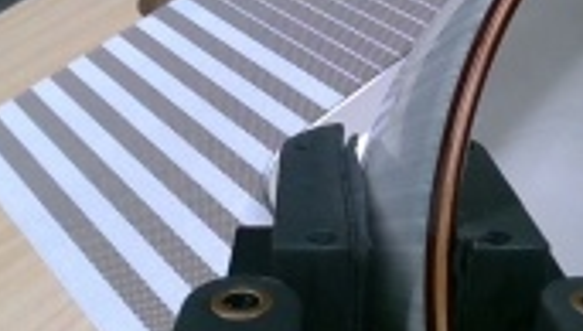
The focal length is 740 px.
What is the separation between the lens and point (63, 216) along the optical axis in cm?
33.2

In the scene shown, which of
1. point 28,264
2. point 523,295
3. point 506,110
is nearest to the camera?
point 523,295

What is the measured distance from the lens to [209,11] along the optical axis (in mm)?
417

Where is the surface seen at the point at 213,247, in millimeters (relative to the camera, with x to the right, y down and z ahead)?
(-32, 33, 305)

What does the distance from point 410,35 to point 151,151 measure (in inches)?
5.52

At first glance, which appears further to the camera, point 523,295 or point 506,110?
point 506,110

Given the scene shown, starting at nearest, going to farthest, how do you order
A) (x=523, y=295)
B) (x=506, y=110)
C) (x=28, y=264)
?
1. (x=523, y=295)
2. (x=506, y=110)
3. (x=28, y=264)

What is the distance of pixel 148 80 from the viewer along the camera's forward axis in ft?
1.267

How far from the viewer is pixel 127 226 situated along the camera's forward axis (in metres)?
0.321

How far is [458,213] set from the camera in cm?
7.3

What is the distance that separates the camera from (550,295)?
7.0 cm

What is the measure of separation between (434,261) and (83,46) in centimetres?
37.9

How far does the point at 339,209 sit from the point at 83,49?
0.359 metres

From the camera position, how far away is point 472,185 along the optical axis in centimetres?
8.6

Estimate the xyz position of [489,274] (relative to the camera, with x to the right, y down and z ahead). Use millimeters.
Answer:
(20, 11, 74)

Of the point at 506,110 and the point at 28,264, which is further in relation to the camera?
the point at 28,264

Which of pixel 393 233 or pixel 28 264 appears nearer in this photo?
pixel 393 233

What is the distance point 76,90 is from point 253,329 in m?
0.346

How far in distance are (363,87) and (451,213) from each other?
11.16 inches

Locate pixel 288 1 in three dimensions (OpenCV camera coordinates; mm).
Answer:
(-1, -91, 410)

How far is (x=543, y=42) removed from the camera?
0.124m

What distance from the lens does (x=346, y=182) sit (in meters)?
0.095

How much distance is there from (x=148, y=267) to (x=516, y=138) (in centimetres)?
20.0
